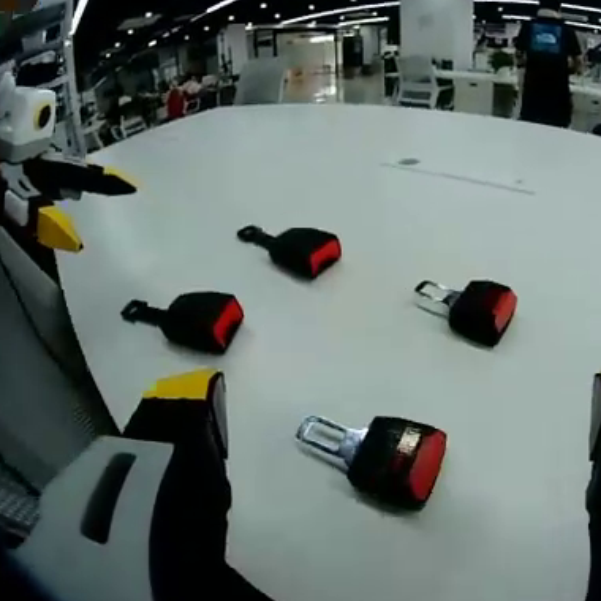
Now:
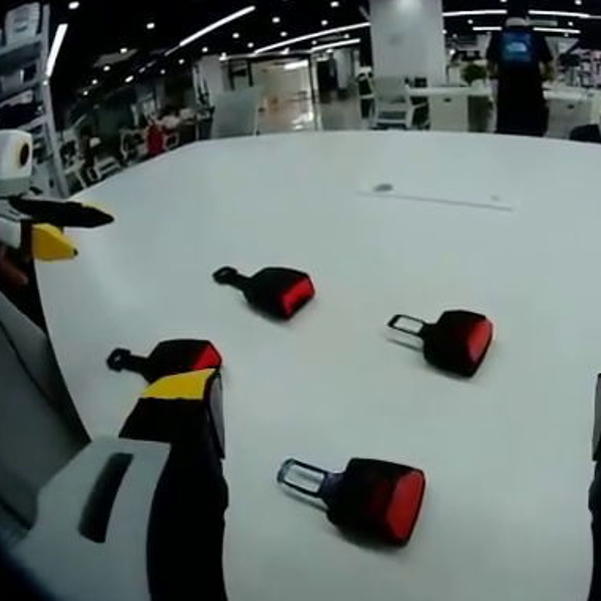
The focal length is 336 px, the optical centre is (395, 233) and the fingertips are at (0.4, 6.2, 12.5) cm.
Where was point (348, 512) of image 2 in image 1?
[367, 474]
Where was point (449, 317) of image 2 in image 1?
[476, 286]
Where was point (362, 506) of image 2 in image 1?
[383, 468]
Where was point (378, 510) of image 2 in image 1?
[399, 471]
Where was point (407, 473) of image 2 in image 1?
[429, 434]
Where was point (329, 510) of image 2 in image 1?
[349, 470]
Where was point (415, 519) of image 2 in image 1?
[434, 481]
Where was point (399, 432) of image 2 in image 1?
[421, 396]
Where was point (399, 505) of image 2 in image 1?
[419, 466]
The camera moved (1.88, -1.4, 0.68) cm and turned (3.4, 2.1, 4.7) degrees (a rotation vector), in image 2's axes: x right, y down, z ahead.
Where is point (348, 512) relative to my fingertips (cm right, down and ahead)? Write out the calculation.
Match in image 1: (367, 474)
Lens distortion: too large to triangulate
Estimated depth ≈ 13.8 cm
Right of the camera ≈ -2.7 cm
Down from the camera ≈ 15.7 cm
From the fingertips = (right, down, depth) − fingertips = (-2.7, 15.7, 13.8) − (0.4, 6.2, 12.5) = (-3.1, 9.5, 1.3) cm
If I closed now, would that point be between the fingertips? no
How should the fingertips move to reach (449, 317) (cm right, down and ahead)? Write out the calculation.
Match in image 1: (476, 286)
Lens distortion: small
Without the rotation = (476, 286) rotated by (-3.4, -2.1, -4.7) degrees = (469, 300)
Disparity in x = 469 − 449 = 20 px
Pixels from centre = 469 − 395 = 74 px
Depth = (focal length × move right − pixels from centre × move ahead) / disparity = (336 × 1.88 − 74 × 0.68) / 20 = (631.68 − 50.32) / 20 = 581.36 / 20 = 29.1 cm
Right of the camera ≈ 4.8 cm
Down from the camera ≈ 7.5 cm
From the fingertips = (right, down, depth) − fingertips = (4.8, 7.5, 29.1) − (0.4, 6.2, 12.5) = (4.4, 1.3, 16.6) cm
If I closed now, would that point be between the fingertips? no
